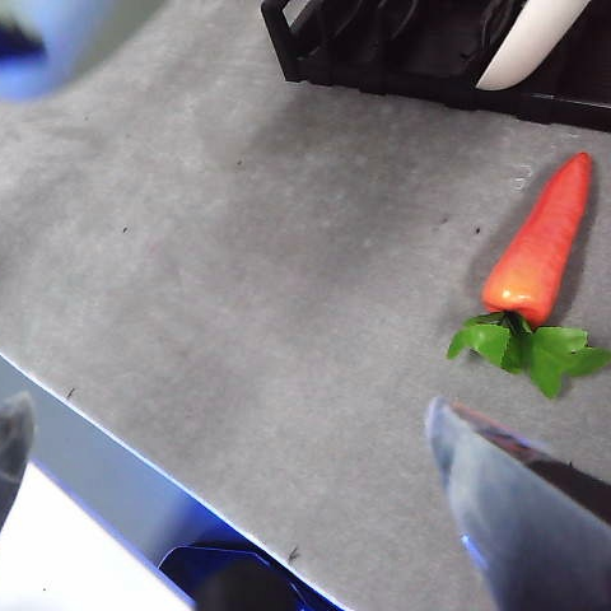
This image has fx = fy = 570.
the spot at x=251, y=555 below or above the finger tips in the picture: below
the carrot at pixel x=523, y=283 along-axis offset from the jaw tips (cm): 19.9
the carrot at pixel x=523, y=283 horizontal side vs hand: right
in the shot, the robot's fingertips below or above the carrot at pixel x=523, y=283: below
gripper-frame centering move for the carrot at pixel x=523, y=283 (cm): right by 16.7, down by 3.7
